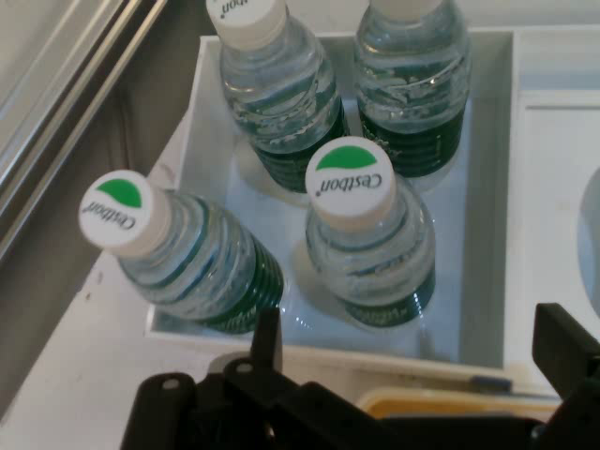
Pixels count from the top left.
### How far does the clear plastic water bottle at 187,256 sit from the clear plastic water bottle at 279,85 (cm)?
approx. 9.2 cm

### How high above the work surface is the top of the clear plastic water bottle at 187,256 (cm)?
approx. 19.4 cm

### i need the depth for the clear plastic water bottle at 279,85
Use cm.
approx. 27.2 cm

